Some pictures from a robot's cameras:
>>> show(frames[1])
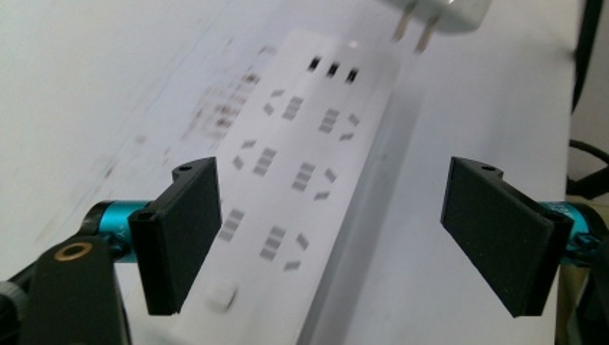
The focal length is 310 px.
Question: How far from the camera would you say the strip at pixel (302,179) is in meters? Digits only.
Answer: 0.182

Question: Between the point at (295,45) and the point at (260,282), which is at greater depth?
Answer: point at (295,45)

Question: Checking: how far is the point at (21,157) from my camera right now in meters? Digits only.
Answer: 0.222

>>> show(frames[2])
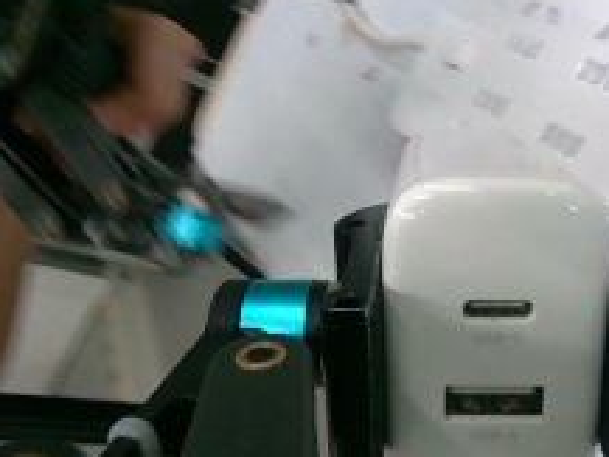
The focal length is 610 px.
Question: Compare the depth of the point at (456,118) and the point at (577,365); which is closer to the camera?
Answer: point at (577,365)

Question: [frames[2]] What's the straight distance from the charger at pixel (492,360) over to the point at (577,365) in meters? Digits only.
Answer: 0.012

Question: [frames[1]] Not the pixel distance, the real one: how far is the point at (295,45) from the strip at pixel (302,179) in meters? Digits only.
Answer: 0.106

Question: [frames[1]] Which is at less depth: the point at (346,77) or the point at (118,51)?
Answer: point at (346,77)

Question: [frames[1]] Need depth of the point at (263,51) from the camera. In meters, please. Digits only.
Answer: 0.262

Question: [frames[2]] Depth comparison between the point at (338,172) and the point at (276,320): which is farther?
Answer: point at (338,172)

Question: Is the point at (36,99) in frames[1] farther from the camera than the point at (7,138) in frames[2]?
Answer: yes

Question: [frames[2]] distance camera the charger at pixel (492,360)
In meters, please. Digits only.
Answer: 0.083

